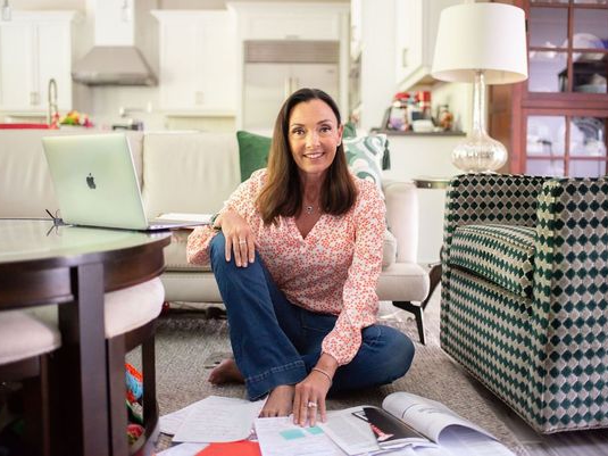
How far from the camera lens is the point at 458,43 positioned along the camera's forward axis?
8.97 ft

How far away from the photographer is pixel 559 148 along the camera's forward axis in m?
3.60

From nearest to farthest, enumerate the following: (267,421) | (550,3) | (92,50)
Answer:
(267,421) → (550,3) → (92,50)

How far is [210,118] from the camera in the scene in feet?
23.8

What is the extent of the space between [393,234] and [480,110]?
819mm

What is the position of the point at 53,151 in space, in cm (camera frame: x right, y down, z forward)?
(-55, -17, 144)

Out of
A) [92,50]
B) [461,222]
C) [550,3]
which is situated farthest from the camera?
[92,50]

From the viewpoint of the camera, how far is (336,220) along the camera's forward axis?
172cm

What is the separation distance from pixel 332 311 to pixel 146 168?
138 cm

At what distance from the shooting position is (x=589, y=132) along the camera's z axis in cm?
358

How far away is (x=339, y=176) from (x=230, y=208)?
1.02 feet

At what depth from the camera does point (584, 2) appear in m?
3.52

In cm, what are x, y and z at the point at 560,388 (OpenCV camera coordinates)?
(58, 36, 147)

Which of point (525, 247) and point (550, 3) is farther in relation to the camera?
point (550, 3)

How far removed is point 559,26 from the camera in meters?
3.53

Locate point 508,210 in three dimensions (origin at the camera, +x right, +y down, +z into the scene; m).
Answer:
(0.67, -0.06, 2.13)

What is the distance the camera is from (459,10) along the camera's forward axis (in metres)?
2.71

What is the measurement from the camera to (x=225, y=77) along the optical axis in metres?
7.01

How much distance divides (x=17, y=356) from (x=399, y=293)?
5.15 feet

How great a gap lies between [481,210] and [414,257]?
401mm

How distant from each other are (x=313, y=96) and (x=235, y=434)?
0.85 metres

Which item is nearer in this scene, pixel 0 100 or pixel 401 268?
pixel 401 268

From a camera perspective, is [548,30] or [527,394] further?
[548,30]
